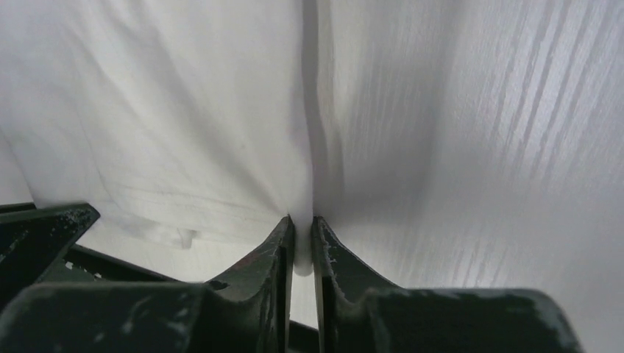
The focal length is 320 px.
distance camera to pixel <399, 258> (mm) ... 140
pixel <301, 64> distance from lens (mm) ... 116
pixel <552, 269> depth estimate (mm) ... 117
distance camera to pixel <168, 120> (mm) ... 150
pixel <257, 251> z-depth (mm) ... 100
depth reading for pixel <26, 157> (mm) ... 209
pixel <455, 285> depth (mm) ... 136
